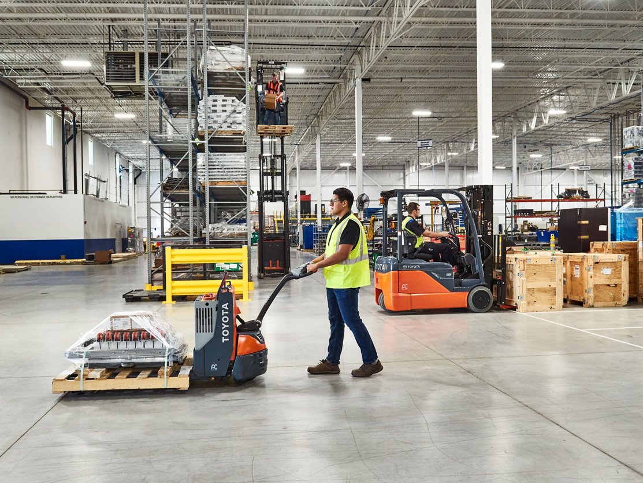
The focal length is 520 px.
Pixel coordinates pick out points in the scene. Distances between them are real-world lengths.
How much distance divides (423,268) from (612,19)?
13265 millimetres

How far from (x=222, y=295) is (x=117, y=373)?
1.21 meters

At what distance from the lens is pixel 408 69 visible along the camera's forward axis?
21.8 m

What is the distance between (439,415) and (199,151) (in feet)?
32.1

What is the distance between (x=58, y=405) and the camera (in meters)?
4.25

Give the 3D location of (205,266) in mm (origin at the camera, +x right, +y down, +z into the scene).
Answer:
(-2681, 590, 12048)

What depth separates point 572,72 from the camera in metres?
22.4

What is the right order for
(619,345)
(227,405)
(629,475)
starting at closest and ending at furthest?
(629,475) < (227,405) < (619,345)

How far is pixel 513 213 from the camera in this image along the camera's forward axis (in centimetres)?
2798

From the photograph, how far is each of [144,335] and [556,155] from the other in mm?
44715

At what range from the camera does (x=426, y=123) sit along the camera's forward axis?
32.1 metres

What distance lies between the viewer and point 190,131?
11194 millimetres

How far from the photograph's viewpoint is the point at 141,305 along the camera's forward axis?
10105 millimetres

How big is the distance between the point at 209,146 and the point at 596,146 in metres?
37.0

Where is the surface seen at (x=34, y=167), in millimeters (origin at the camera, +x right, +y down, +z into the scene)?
(-13838, -3570, 25048)

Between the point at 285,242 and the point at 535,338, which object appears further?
the point at 285,242

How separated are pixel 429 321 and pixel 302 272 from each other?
161 inches

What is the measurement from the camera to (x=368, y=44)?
61.4ft

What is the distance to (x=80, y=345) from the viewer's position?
4.74 metres

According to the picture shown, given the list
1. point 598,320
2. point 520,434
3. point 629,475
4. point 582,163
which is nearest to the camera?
point 629,475

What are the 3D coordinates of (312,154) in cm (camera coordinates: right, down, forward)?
(-76, -710, 4261)

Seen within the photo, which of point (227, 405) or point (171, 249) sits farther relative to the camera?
point (171, 249)

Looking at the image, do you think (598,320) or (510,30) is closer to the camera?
(598,320)
